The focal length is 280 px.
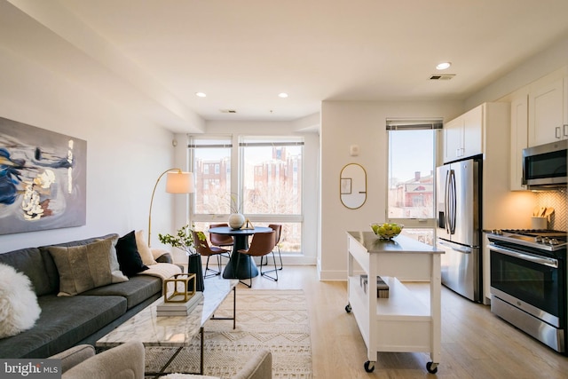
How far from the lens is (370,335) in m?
2.06

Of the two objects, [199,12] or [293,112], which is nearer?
[199,12]

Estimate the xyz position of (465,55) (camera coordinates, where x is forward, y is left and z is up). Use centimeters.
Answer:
(292, -190, 140)

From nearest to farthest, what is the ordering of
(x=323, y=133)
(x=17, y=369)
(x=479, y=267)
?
(x=17, y=369) → (x=479, y=267) → (x=323, y=133)

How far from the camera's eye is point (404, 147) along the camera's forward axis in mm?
4438

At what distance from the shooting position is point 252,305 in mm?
3275

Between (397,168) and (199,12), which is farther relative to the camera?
(397,168)

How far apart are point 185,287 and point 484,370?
7.53ft

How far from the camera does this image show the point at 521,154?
3.08 metres

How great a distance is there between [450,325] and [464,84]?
9.82 feet

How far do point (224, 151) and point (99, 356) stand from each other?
465cm

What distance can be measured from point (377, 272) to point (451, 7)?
211cm

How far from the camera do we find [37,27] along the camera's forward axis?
1945mm

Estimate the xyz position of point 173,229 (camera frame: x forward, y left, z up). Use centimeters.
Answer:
(534, 212, -77)

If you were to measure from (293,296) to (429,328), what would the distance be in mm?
1820

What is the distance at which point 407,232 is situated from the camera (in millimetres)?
4406

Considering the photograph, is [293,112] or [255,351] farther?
[293,112]

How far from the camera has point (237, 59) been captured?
3.00 meters

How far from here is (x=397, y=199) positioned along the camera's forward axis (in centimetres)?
442

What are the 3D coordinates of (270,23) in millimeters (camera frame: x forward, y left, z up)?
(2361, 117, 1406)

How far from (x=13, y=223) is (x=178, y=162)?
3214 mm

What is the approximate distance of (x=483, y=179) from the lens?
335 centimetres

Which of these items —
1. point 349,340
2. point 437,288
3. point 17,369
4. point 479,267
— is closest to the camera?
point 17,369
